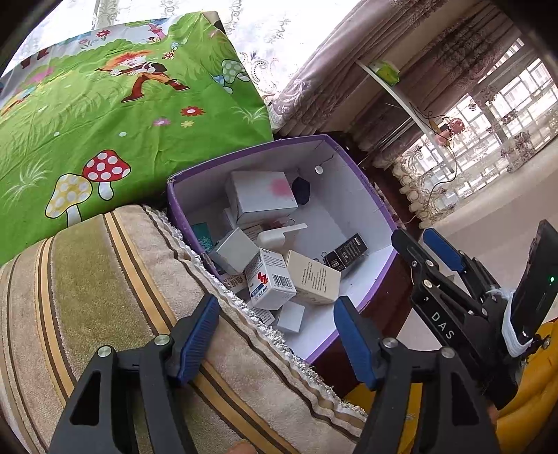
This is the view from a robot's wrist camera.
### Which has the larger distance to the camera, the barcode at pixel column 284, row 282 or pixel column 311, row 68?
pixel column 311, row 68

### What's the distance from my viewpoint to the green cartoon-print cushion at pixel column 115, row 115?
~19.7 cm

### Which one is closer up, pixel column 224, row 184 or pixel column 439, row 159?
pixel column 224, row 184

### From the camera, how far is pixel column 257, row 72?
~76.7 cm

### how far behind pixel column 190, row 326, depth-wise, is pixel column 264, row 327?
~6.3 cm

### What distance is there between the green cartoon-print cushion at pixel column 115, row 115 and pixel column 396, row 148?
~169.4 cm

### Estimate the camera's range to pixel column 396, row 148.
~133.1 cm

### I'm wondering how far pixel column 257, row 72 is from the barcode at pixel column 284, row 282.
~97.7 cm

